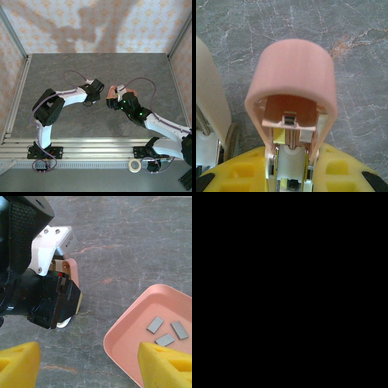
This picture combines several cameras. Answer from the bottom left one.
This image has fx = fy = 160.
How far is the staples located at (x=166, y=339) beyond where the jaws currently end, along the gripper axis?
97 millimetres

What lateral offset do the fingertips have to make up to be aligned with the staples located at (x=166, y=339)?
right: 108 millimetres

